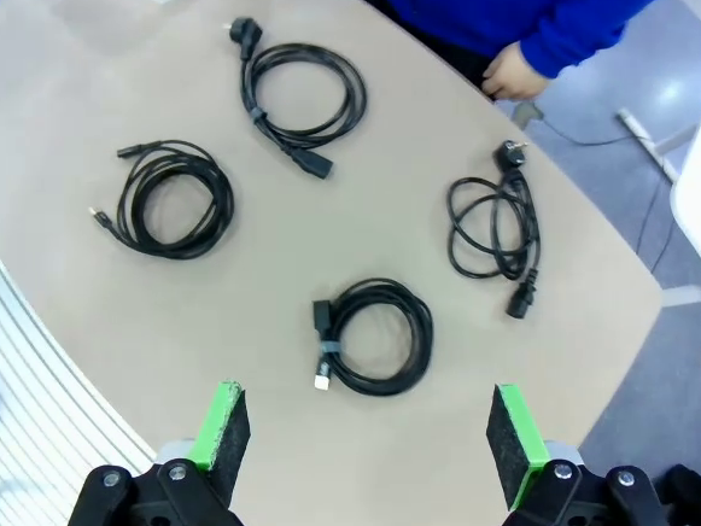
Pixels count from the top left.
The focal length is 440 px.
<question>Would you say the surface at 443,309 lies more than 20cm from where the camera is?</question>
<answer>Yes</answer>
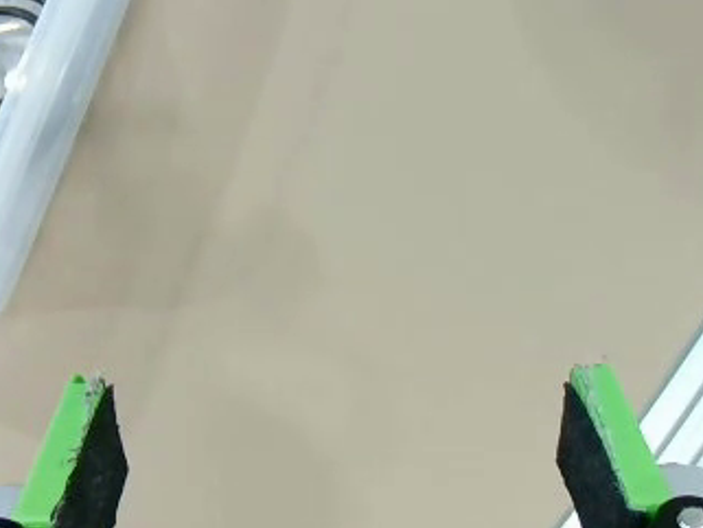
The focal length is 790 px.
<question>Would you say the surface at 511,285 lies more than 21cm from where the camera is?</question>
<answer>Yes</answer>
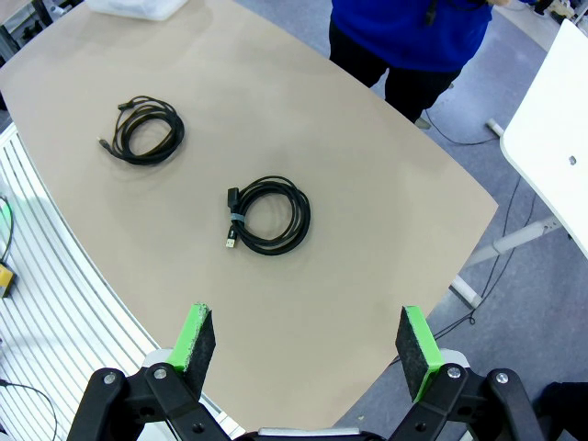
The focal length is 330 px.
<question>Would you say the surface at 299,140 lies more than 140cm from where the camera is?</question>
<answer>No</answer>
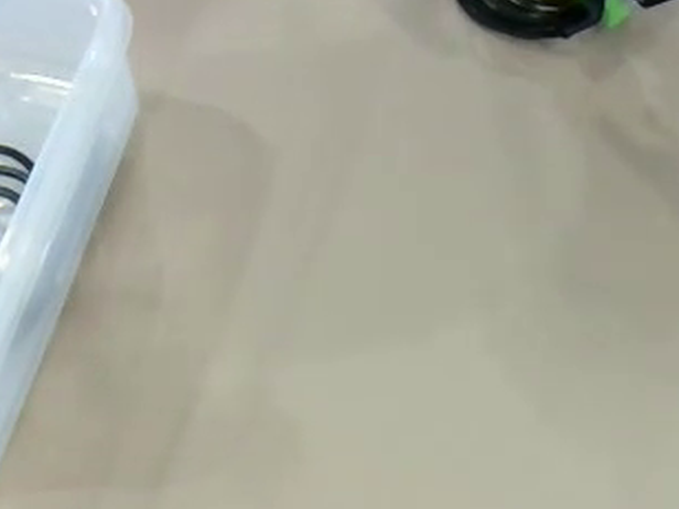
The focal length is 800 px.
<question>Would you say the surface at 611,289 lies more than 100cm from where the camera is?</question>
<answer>No</answer>
